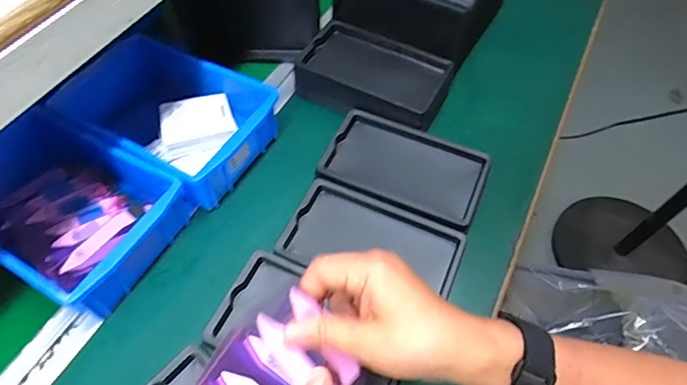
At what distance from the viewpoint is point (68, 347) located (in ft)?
1.300

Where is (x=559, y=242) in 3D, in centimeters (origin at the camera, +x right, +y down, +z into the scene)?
(55.4, 13.0, 121.1)

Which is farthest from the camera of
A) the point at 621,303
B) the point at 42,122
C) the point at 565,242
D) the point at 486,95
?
the point at 565,242

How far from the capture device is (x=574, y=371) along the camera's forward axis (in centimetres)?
29.5

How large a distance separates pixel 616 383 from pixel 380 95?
32.9 cm

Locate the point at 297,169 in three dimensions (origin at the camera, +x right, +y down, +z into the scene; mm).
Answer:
(-49, -24, 496)

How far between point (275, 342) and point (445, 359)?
10.9 centimetres

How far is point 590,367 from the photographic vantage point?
0.303 metres

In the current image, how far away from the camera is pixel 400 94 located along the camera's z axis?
507mm

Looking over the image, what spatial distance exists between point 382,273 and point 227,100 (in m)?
0.303

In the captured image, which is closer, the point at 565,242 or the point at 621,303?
the point at 621,303

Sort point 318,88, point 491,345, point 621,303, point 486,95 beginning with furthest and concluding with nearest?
point 486,95 > point 621,303 > point 318,88 > point 491,345

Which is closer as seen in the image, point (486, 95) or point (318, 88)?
point (318, 88)

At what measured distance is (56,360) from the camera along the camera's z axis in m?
0.392

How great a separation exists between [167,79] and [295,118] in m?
0.145

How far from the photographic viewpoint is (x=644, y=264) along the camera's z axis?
1218mm

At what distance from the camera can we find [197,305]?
16.42 inches

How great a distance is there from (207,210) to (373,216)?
0.535 ft

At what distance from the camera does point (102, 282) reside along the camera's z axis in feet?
1.209

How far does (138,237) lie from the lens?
1.295 feet

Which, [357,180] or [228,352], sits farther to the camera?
[357,180]

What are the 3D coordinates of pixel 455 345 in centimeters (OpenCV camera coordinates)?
(6.7, 9.2, 28.3)

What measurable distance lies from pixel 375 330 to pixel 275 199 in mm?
224
